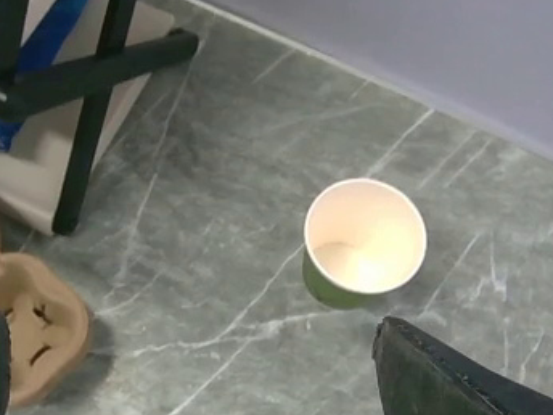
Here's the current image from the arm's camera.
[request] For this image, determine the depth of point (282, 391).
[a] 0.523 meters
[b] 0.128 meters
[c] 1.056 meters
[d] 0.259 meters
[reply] a
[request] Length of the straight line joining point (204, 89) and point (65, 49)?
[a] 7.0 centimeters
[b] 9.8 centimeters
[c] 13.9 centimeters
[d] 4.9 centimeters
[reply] c
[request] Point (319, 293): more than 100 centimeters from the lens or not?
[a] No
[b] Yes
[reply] a
